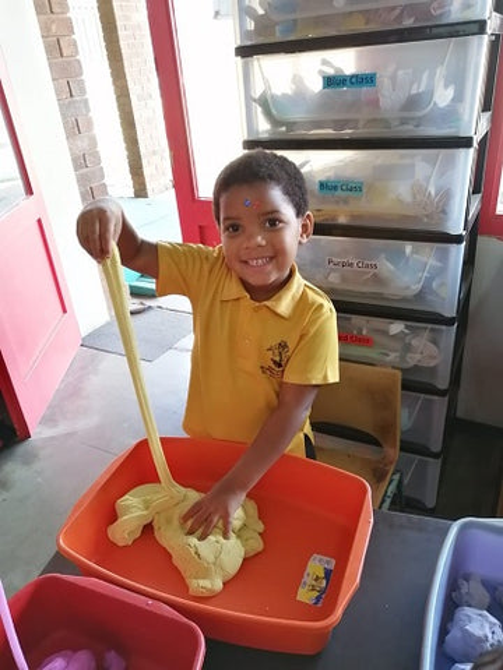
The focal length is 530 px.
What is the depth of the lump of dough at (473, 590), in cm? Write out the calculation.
Endpoints: (452, 594), (489, 594)
Physical span ≈ 4.4 cm
Span in pixels = 489 - 452 = 37 px
Depth = focal length * physical span / span in pixels = 530 * 4.4 / 37 = 63.0 cm
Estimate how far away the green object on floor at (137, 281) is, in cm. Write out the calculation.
Endpoints: (124, 279), (156, 290)
Physical span ≈ 20.3 cm
Span in pixels = sqrt((156 - 124)^2 + (290 - 279)^2) = 34 px
Depth = focal length * physical span / span in pixels = 530 * 20.3 / 34 = 316.4 cm
